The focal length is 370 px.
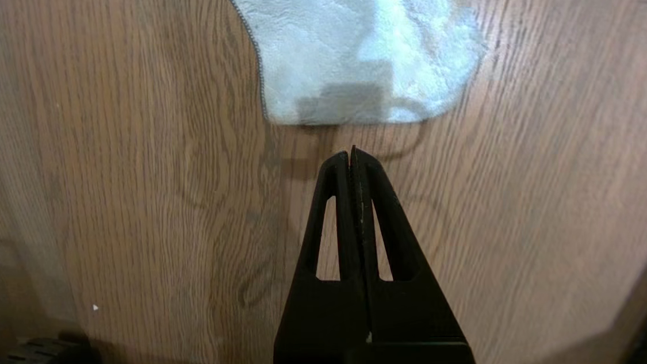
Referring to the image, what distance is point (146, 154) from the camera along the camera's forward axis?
13.76 inches

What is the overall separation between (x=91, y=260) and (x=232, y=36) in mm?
303

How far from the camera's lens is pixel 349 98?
11.27 inches

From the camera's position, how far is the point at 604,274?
1.185 feet

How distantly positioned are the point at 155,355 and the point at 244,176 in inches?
11.42

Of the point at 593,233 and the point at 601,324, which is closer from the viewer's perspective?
the point at 593,233

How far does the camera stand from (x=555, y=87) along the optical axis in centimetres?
29.3

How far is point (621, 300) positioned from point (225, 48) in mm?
455

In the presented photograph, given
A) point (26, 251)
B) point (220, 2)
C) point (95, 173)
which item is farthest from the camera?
point (26, 251)

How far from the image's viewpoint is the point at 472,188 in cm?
33.4

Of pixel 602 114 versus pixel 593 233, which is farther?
pixel 593 233

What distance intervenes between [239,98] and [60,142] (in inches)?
7.55

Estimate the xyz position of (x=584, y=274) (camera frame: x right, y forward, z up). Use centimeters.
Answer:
(25.7, 36.3, -9.1)

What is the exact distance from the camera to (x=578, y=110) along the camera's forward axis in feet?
0.980

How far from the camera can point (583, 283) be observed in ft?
1.206

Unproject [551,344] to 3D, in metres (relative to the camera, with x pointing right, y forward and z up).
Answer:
(0.249, 0.404, -0.178)

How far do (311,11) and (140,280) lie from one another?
1.131 ft

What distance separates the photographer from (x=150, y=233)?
38.7 cm

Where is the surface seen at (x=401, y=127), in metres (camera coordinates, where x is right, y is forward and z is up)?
(0.066, 0.317, 0.048)

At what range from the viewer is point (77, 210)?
38.5 centimetres

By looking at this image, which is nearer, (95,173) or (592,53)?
(592,53)

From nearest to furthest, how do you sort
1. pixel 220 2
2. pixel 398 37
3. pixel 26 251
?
pixel 398 37
pixel 220 2
pixel 26 251

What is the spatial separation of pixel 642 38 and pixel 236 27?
0.312 metres
